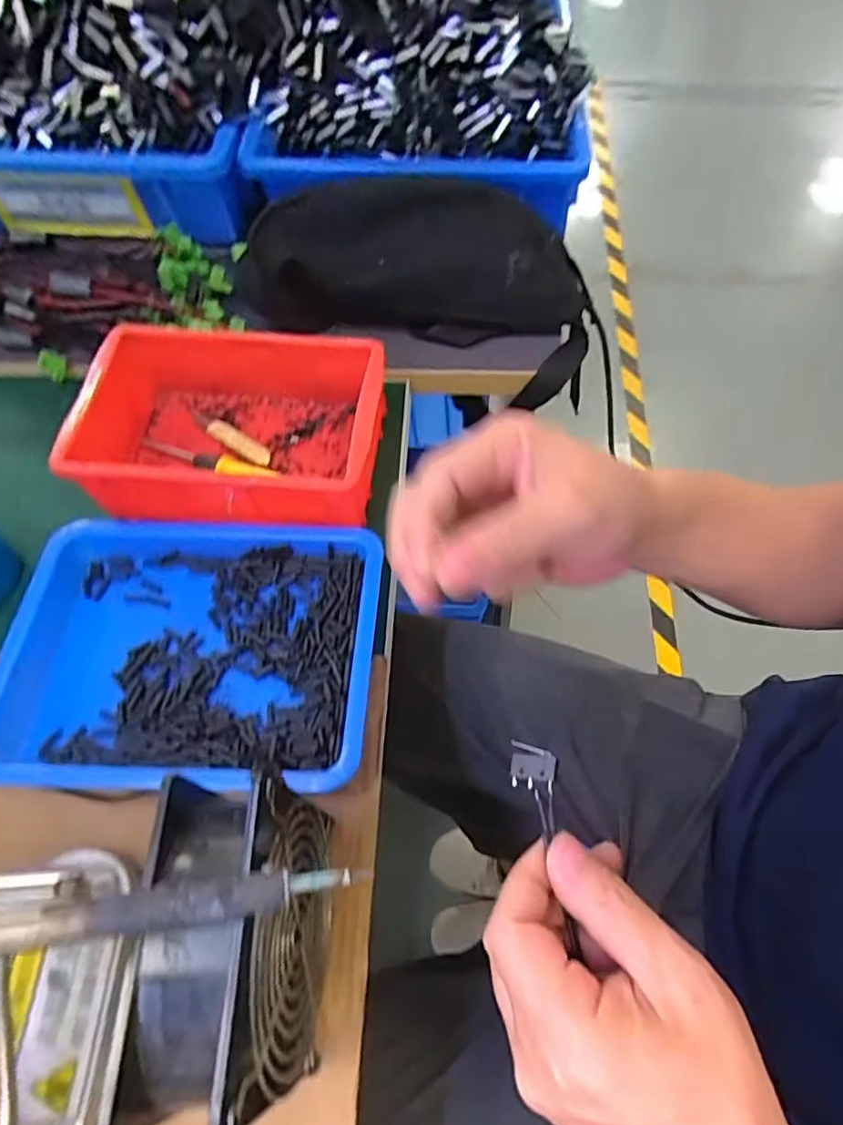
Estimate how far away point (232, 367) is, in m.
0.401
